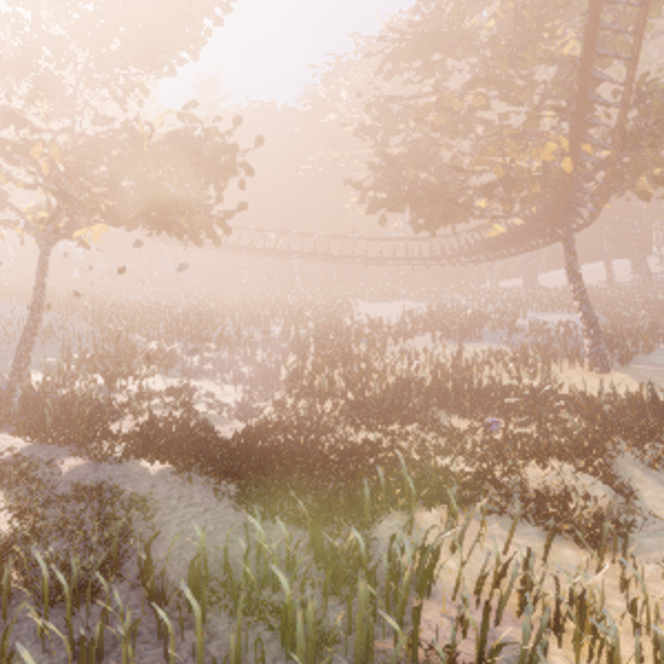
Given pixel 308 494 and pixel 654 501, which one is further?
pixel 654 501

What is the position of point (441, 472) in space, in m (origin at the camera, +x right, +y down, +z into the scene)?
(2.32, 3.17, 17.80)

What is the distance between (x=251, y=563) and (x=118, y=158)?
40.1 ft

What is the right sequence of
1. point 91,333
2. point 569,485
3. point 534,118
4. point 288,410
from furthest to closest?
point 91,333 → point 534,118 → point 288,410 → point 569,485

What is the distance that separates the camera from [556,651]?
11357 millimetres

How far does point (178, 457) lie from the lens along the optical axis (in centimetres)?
1742

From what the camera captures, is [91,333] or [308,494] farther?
[91,333]

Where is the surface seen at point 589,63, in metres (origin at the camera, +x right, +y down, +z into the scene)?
(8.47, -9.31, 25.58)

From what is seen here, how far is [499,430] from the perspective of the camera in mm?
22242

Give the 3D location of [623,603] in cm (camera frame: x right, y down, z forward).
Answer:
(474, 454, 1394)

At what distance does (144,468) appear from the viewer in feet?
56.2

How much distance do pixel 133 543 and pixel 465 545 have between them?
6.28m

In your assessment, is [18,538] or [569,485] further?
[569,485]

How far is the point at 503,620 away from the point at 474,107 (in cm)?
2316

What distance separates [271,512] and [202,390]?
13314 millimetres

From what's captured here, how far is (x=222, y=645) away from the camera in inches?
373

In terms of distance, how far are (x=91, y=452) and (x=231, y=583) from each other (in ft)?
30.1

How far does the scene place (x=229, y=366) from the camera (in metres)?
30.4

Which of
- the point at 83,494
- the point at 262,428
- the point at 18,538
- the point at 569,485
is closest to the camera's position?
the point at 18,538

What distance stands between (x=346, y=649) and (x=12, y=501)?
8.08 meters

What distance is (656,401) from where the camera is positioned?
24.3 metres

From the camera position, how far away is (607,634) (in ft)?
37.2

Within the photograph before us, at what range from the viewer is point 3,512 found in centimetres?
1367
